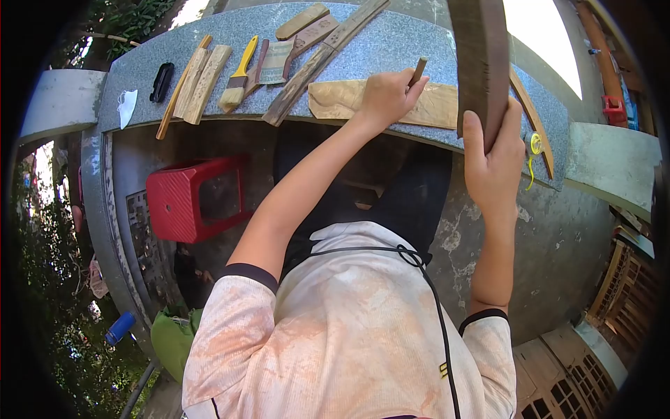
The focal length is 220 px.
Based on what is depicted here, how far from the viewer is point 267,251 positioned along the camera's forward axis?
0.965 ft

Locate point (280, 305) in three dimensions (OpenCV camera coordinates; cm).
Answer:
(-12.0, 18.0, 39.8)

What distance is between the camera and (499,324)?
0.843ft

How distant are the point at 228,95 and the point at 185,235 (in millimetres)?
576

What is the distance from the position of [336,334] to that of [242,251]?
175mm

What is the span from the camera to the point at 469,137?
7.13 inches

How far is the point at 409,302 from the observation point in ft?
1.028

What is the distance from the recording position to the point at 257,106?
38.6cm

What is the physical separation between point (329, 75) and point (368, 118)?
0.144 meters

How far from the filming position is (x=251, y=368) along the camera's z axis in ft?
0.549

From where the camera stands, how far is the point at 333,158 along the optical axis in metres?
0.329

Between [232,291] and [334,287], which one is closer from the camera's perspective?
[232,291]

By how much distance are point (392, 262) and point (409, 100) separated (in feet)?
1.003

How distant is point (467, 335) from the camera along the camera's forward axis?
286mm

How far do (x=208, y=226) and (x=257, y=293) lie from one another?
2.076 ft

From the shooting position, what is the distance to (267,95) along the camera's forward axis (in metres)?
0.380

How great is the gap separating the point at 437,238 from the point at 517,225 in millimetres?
848

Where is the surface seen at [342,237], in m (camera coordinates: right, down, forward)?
(0.007, 0.045, 0.457)

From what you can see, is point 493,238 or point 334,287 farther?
point 334,287

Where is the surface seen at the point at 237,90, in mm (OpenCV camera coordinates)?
(-201, -248, 337)
